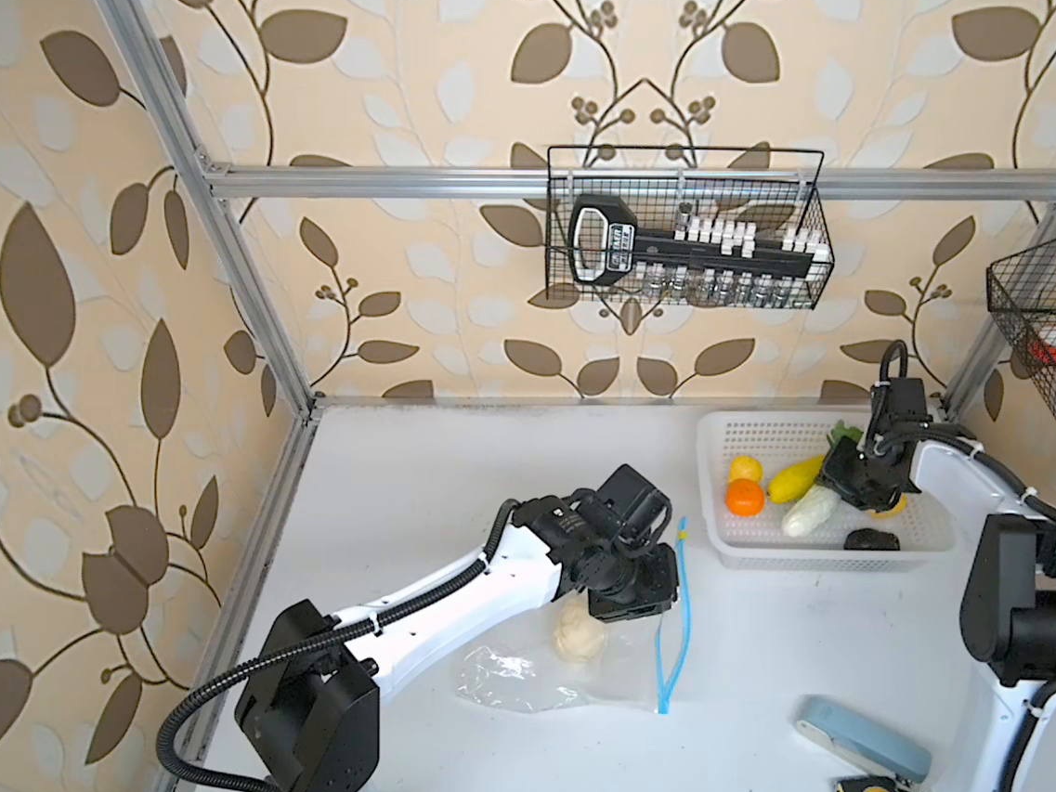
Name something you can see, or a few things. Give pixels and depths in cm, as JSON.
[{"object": "beige potato toy", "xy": [580, 637], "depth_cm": 88.4}, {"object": "clear zip bag blue zipper", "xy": [568, 654], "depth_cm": 89.3}, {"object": "small yellow lemon toy", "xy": [744, 467], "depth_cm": 107.8}, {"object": "dark eggplant toy", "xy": [864, 538], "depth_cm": 98.3}, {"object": "red item in wire basket", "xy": [1050, 345], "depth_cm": 82.3}, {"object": "aluminium frame", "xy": [222, 187], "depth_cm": 93.0}]
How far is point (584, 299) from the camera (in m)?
1.13
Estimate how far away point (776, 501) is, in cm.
107.5
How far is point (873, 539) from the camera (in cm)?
98.2
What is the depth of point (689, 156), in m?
0.92
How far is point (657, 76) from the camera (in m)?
0.85
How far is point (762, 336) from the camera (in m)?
1.17
